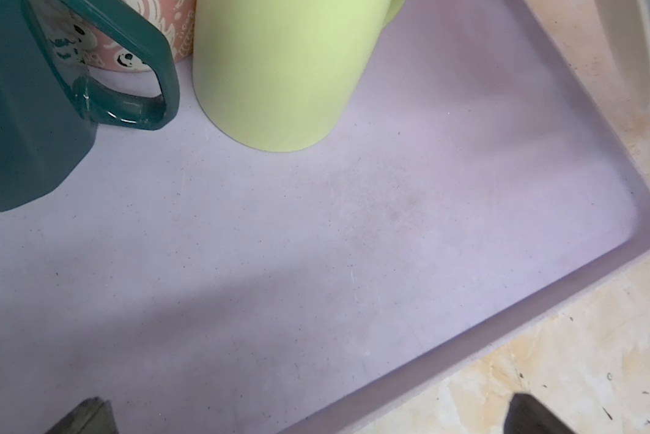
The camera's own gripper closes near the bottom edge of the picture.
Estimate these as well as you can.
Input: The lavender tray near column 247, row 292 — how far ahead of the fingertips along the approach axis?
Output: Approx. 74 millimeters.
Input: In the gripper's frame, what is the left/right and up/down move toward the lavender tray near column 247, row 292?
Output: Go 24 millimeters left and 27 millimeters down.
